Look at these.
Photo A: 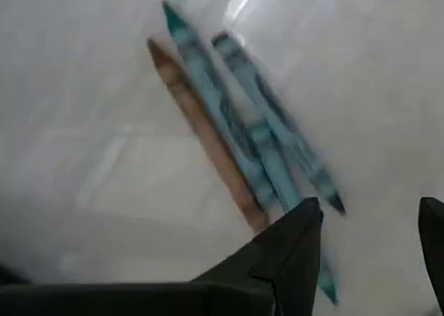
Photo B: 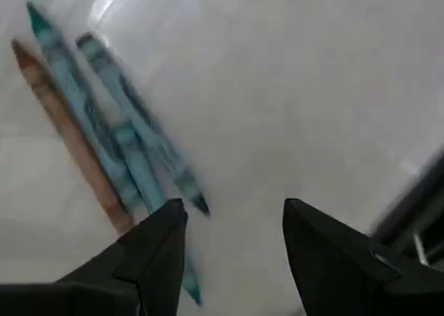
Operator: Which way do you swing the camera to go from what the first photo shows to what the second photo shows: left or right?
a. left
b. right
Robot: b
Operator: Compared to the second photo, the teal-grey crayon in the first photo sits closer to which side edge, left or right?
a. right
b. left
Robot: a
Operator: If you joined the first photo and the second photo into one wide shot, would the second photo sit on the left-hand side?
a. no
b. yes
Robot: a
